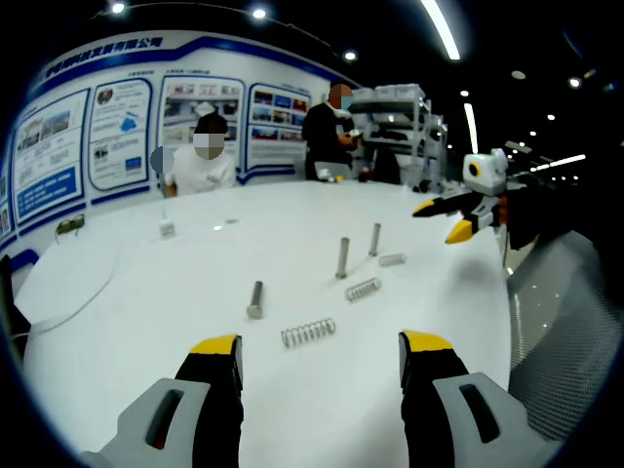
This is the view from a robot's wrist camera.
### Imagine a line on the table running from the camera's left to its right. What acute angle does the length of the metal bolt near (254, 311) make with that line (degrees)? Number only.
89

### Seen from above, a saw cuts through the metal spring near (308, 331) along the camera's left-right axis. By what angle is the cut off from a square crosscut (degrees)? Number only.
65

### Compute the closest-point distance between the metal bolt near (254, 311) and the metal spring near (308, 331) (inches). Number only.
1.4

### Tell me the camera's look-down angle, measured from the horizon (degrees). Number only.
21

